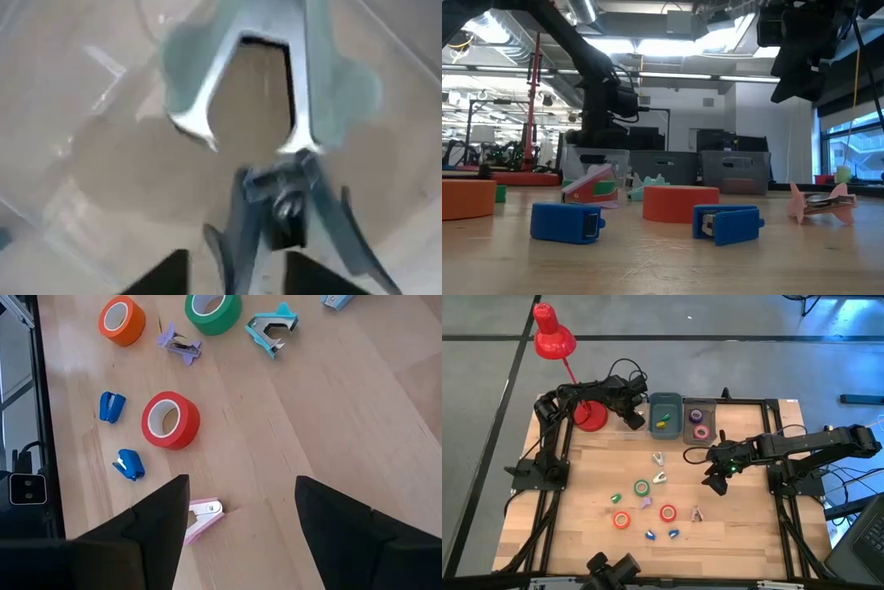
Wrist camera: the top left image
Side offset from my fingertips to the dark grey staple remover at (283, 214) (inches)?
Right by 0.6 in.
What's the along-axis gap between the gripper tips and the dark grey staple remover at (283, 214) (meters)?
0.014 m.
